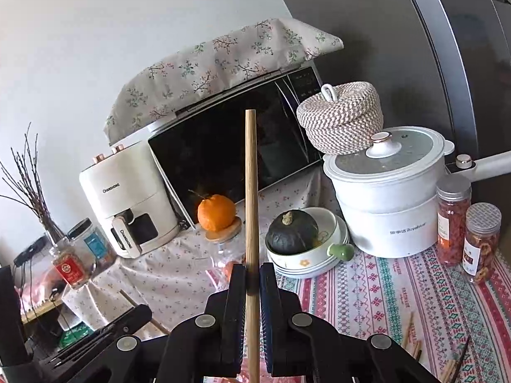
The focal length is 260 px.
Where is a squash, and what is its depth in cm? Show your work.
Location: (292, 233)
Endpoints: (267, 232), (318, 232)
Size in the image = 318 - 267 = 51 px
Real size: about 9.7 cm
Depth = focal length * real size / size in the image = 260 * 9.7 / 51 = 49.5 cm
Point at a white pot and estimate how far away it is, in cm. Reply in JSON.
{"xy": [384, 184], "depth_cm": 33.2}
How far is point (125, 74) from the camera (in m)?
0.739
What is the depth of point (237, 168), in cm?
61.1
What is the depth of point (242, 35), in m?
0.487
